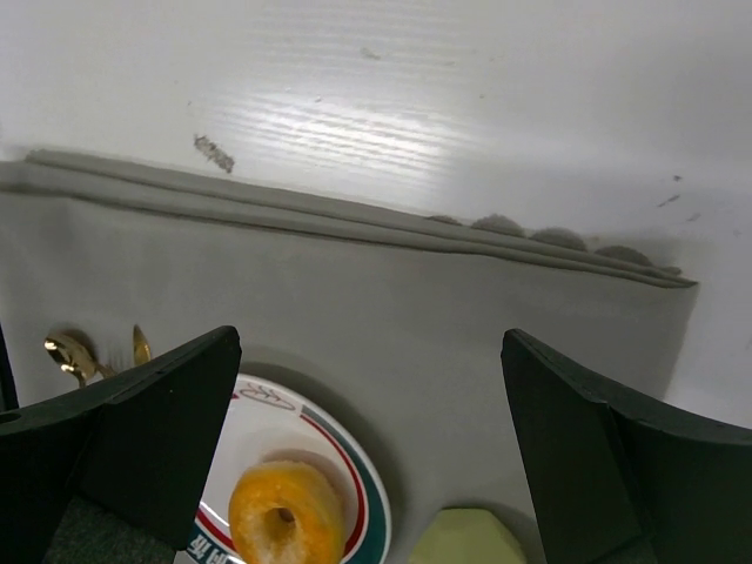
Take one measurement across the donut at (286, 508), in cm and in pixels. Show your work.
Real size: about 7.9 cm
Edge pixels: (229, 512), (342, 512)
Apparent size = 342 - 229 = 113 px
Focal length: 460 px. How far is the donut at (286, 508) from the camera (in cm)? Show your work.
Distance = focal length * real size / apparent size = 460 * 7.9 / 113 = 32.2 cm
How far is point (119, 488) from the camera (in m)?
0.085
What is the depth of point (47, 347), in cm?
35.4
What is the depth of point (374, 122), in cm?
25.6
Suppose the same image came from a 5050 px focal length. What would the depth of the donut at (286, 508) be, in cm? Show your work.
Distance = focal length * real size / apparent size = 5050 * 7.9 / 113 = 353.1 cm
